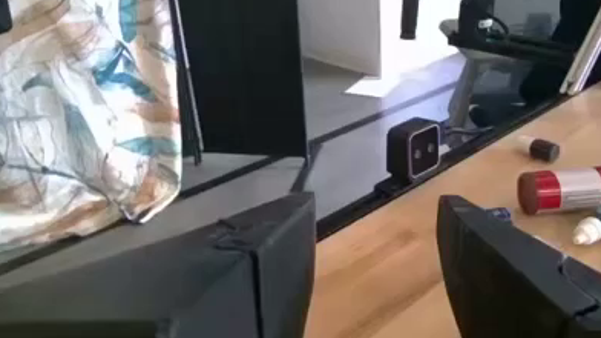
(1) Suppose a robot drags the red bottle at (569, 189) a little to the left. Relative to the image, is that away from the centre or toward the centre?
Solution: toward the centre
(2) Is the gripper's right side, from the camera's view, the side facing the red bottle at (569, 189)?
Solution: yes
